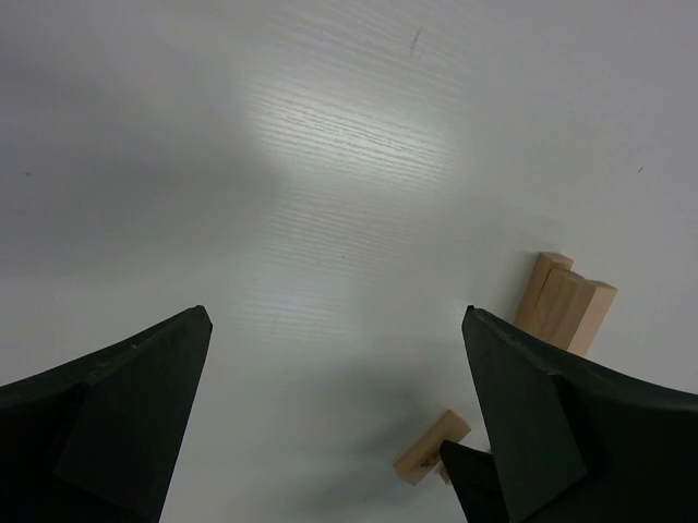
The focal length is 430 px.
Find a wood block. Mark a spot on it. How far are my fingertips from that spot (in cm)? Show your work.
Where the fingertips would meet: pixel (333, 315), depth ≈ 14.9 cm
Wood block: pixel (418, 462), depth ≈ 37.8 cm
Forward = object depth - fingertip depth = 37.8 - 14.9 = 22.9 cm
Right of the fingertips ≈ 6.5 cm
Down from the fingertips ≈ 16.0 cm
Total distance = sqrt(forward^2 + right^2 + down^2) = sqrt(22.9^2 + 6.5^2 + 16.0^2) = 28.7 cm
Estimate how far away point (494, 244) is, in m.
0.32
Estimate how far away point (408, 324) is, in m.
0.32
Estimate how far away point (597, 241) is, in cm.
36.4
